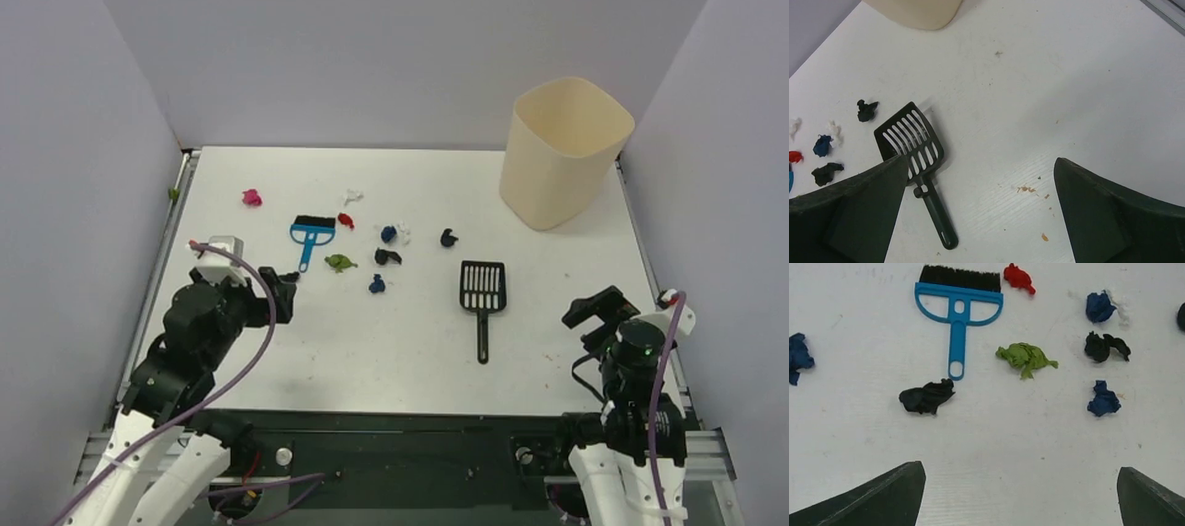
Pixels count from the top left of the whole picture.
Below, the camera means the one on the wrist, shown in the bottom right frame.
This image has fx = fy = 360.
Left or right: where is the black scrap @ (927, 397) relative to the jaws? left
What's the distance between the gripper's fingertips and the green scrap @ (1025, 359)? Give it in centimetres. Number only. 28.0
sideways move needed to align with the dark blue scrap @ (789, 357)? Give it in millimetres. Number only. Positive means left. +243
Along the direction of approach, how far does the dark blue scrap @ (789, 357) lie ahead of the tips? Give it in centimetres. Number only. 20.2
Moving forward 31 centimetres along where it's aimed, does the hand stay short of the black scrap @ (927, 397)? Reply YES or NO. NO
